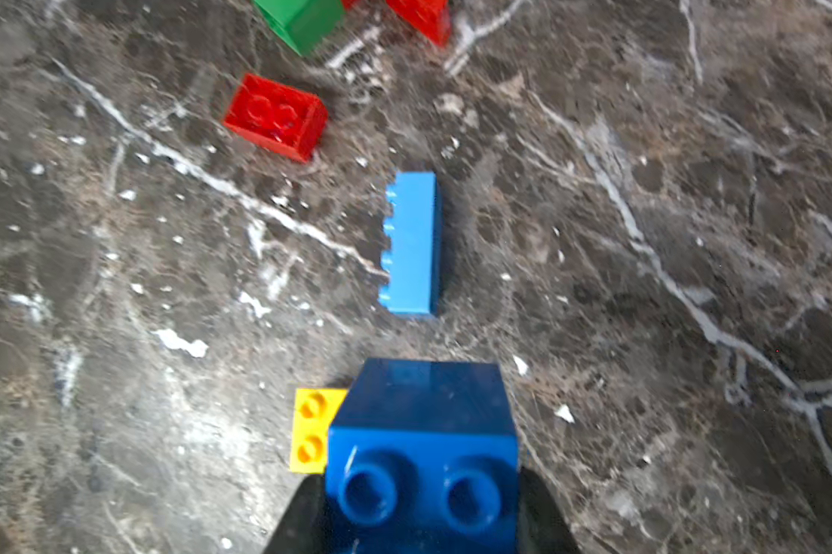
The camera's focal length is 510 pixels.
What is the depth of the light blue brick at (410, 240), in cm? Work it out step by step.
Physical size ~ 6.4 cm
Edges: (408, 315), (413, 172)
Size in the image = sqrt((413 - 408)**2 + (315 - 172)**2) = 143 px
Distance = focal length * physical size / size in the image = 510 * 6.4 / 143 = 22.8 cm
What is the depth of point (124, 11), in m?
0.34
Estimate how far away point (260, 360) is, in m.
0.27
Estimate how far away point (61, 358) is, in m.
0.29
